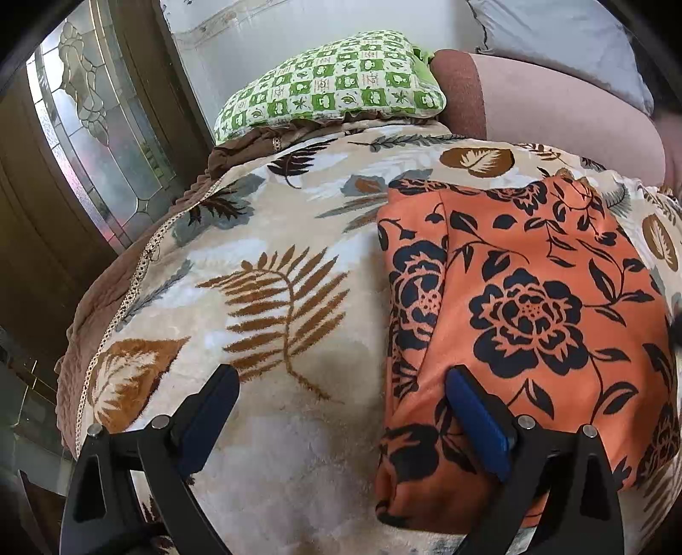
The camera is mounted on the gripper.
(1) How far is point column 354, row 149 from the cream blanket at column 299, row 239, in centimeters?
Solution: 23.7 cm
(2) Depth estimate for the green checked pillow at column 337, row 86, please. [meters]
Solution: 0.385 m
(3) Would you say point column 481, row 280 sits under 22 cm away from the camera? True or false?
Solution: True
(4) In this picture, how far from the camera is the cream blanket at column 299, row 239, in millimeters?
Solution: 271 mm
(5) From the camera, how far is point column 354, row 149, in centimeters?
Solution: 39.7 cm
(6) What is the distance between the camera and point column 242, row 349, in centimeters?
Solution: 18.7 cm
